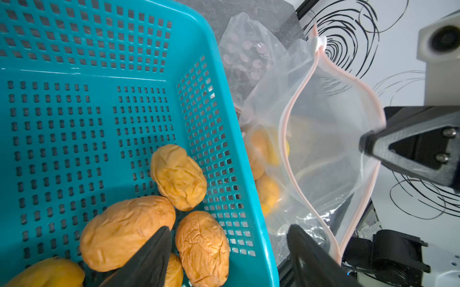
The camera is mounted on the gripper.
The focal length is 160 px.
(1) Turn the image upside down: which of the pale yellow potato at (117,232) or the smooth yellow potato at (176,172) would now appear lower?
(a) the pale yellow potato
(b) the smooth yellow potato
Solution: (b) the smooth yellow potato
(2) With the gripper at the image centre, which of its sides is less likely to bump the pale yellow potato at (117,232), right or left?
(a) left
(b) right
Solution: (b) right
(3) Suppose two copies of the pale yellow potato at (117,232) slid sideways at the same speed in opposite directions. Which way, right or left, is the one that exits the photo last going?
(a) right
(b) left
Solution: (a) right
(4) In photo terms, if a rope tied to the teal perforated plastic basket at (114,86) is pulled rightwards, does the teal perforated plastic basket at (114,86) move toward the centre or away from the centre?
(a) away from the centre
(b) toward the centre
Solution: (b) toward the centre
